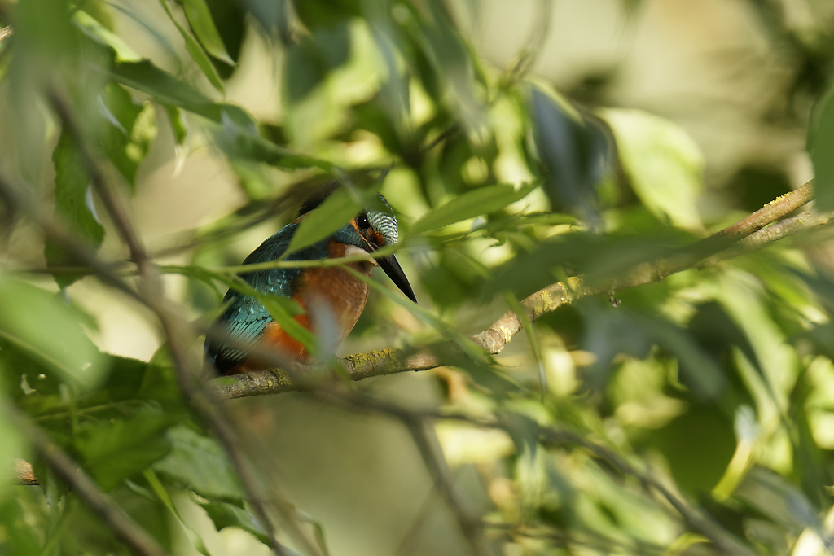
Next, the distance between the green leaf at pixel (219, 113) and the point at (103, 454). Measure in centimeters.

13.4 centimeters.

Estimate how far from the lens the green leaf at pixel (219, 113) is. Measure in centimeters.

41.9 centimeters.

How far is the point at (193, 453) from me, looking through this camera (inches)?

17.6 inches.

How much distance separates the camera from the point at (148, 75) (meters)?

0.430 meters.

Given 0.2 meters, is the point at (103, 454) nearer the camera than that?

No.

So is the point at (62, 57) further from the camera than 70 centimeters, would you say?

No.

